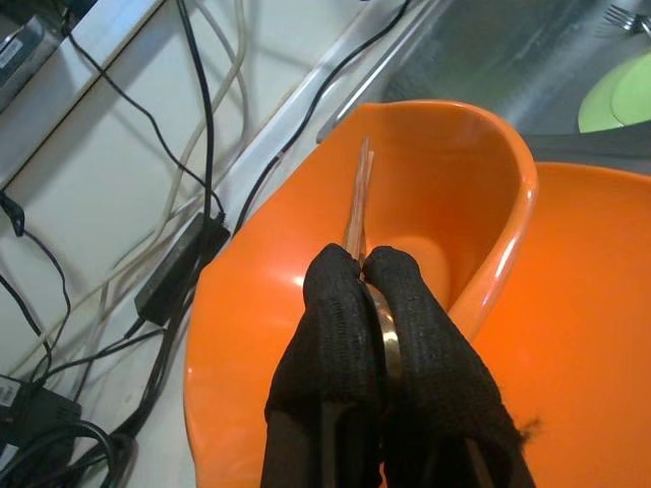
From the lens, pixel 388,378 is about 6.2 centimetres away.
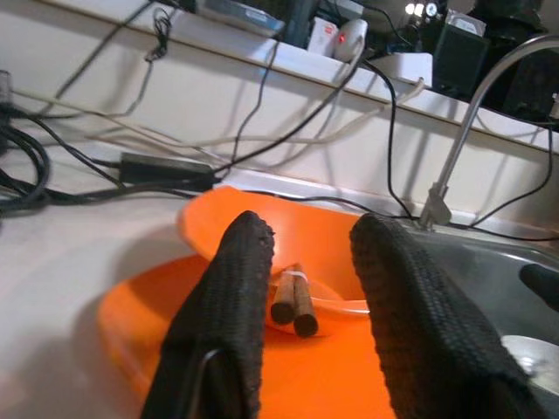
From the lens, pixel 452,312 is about 6.1 centimetres away.
